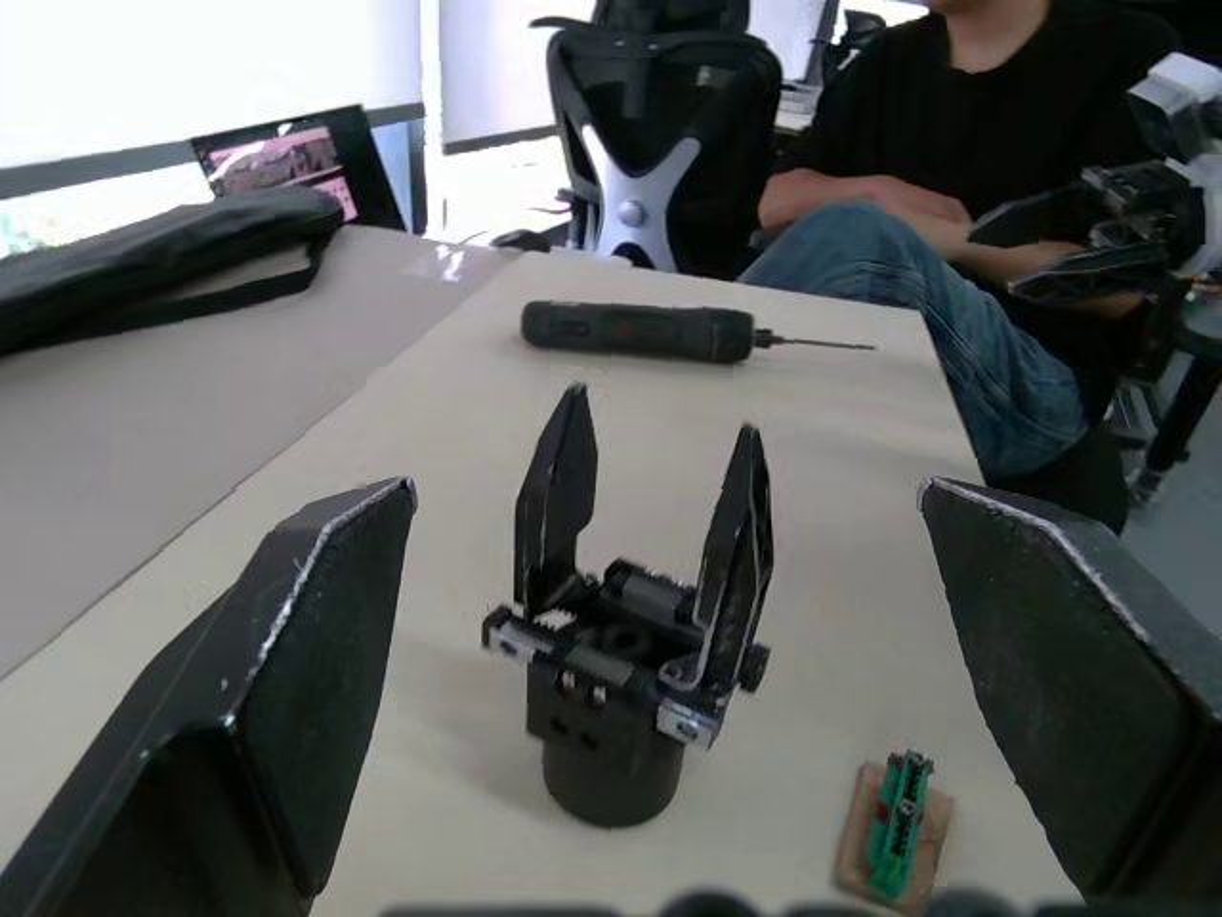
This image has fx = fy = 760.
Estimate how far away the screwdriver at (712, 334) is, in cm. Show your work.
Actual size ≈ 28.5 cm
Endpoints: (521, 319), (875, 348)
Apparent size = √((875 - 521)² + (348 - 319)²) = 355 px
Distance from the camera = focal length · actual size / apparent size = 760 · 28.5 / 355 = 61.0 cm
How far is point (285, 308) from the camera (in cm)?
60.9
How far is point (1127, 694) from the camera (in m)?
0.065
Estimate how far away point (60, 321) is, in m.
0.503
